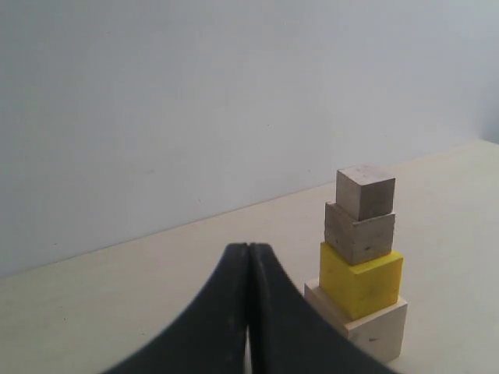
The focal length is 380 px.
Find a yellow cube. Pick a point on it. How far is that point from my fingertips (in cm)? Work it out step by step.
Where the fingertips would meet: pixel (253, 271), depth ≈ 12.0 cm
Yellow cube: pixel (362, 288), depth ≈ 38.3 cm
Ahead = object depth - fingertip depth = 38.3 - 12.0 = 26.3 cm
Right of the fingertips ≈ 11.2 cm
Down from the fingertips ≈ 8.6 cm
Distance = sqrt(ahead^2 + right^2 + down^2) = sqrt(26.3^2 + 11.2^2 + 8.6^2) = 29.9 cm
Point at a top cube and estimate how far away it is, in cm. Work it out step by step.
Position in the image: (364, 187)
Edges: (336, 192), (394, 192)
Apparent span = 394 - 336 = 58 px
Real span ≈ 5.4 cm
Depth = focal length * real span / apparent span = 380 * 5.4 / 58 = 35.4 cm
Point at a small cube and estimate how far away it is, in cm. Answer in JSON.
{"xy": [364, 241], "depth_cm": 37.4}
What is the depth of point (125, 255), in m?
0.659
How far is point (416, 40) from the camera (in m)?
0.831
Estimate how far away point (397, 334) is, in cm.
42.8
